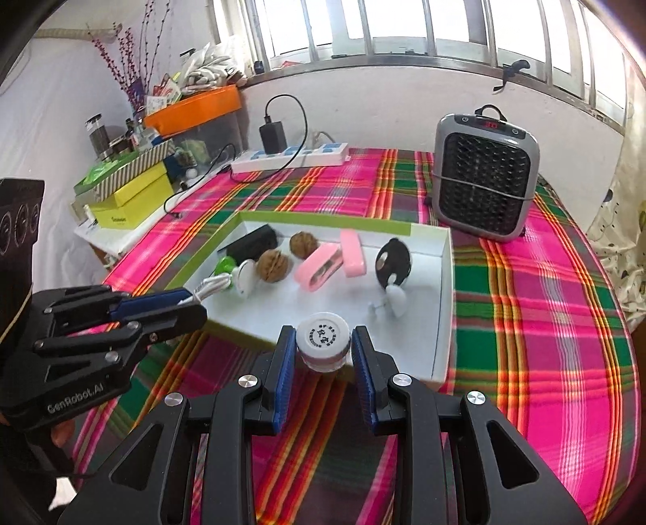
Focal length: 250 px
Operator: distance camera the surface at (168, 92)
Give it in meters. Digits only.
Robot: 0.404
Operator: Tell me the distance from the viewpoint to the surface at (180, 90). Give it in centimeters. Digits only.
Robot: 39.6
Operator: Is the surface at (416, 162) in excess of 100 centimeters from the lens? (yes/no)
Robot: no
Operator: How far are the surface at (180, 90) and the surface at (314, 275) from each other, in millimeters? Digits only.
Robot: 564
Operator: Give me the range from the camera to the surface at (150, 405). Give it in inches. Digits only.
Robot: 6.1
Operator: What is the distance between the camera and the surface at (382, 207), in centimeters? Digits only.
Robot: 30.9
